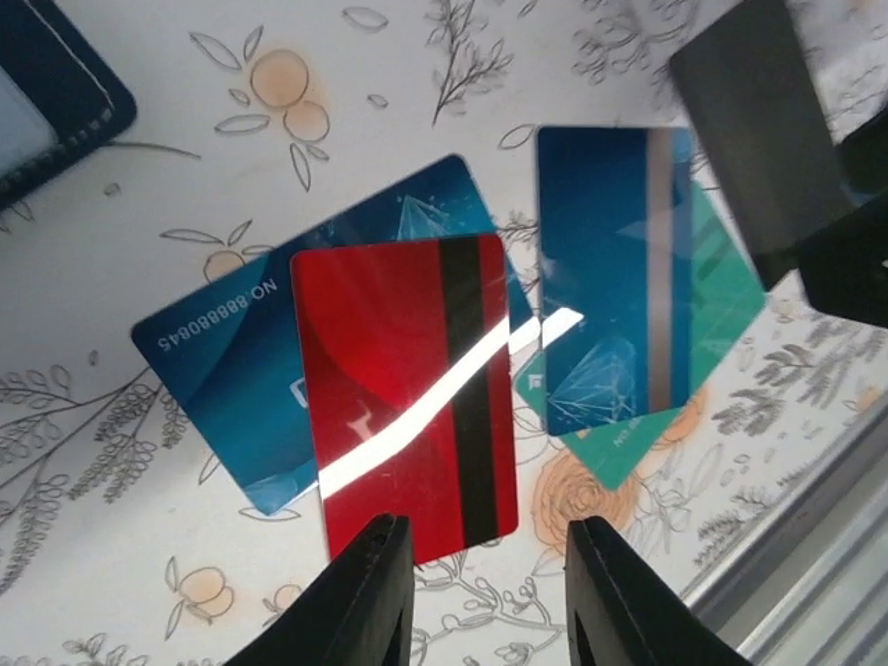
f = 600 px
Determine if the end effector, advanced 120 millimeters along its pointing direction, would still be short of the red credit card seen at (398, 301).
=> no
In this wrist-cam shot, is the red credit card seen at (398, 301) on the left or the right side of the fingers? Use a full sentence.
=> The red credit card seen at (398, 301) lies to the gripper's left.
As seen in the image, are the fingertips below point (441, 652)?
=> No.
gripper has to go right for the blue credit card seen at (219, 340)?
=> no
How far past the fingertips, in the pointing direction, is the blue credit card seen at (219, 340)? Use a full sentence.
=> In the pointing direction, the distance still to close between the jaws and the blue credit card seen at (219, 340) is 0.046 meters.
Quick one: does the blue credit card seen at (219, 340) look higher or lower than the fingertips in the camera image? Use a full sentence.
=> In the camera image, the blue credit card seen at (219, 340) appears higher than the fingertips.
